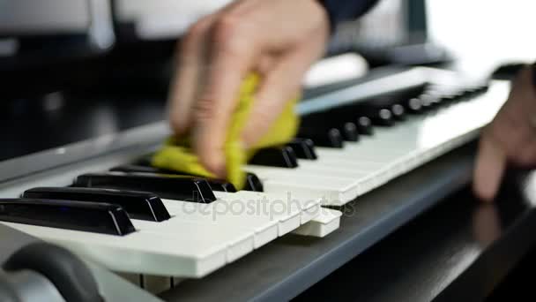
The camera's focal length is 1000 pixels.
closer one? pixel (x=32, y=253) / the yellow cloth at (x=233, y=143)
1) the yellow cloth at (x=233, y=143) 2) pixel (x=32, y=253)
2) pixel (x=32, y=253)

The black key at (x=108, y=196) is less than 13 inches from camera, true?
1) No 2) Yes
1) No

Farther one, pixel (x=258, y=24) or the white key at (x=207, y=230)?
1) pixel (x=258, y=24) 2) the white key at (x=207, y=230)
1) pixel (x=258, y=24)

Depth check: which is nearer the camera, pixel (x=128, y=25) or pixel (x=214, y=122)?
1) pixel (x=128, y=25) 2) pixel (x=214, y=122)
2) pixel (x=214, y=122)

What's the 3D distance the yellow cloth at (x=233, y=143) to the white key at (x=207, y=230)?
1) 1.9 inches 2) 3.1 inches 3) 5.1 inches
3) 5.1 inches

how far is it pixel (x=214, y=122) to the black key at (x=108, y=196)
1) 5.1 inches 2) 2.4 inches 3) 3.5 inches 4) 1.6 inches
3) 3.5 inches

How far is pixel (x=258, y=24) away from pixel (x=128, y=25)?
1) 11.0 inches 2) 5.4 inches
2) 5.4 inches

